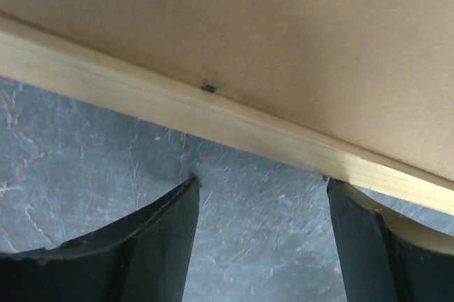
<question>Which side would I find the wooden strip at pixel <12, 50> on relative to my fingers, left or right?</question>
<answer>left</answer>
